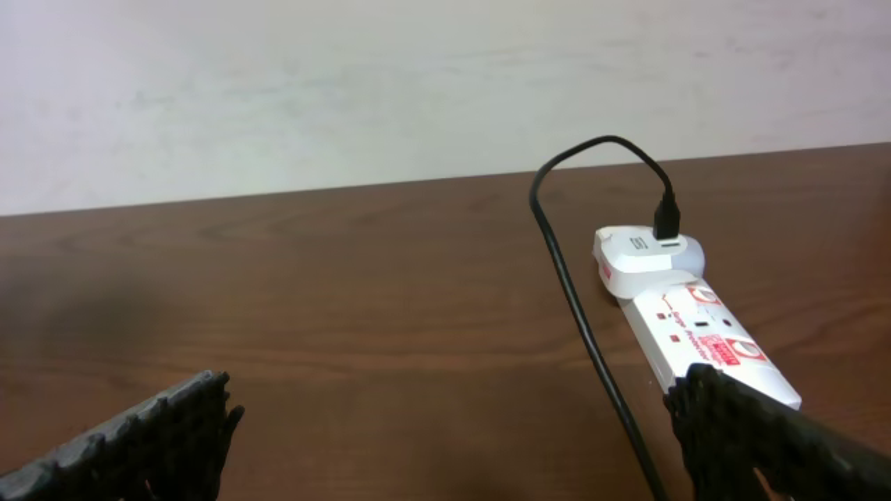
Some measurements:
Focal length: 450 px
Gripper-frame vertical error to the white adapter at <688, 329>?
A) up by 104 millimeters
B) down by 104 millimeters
B
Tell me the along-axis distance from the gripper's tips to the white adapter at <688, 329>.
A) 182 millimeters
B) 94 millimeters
A
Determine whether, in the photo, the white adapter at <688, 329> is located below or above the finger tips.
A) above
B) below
A
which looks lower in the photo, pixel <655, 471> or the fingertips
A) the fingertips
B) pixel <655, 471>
B
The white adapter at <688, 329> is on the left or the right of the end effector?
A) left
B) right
B
